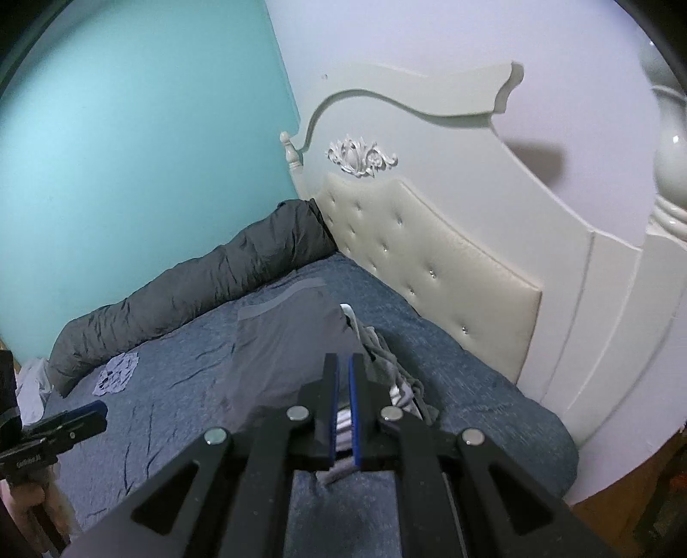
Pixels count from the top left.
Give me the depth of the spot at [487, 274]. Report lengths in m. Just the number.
0.387
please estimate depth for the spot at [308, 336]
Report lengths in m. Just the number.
0.352
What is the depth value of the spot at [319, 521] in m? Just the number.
0.320
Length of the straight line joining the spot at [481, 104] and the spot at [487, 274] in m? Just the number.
0.263
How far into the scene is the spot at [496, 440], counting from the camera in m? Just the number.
0.333
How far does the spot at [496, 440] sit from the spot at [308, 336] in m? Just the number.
0.347
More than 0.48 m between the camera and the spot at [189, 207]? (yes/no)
Yes
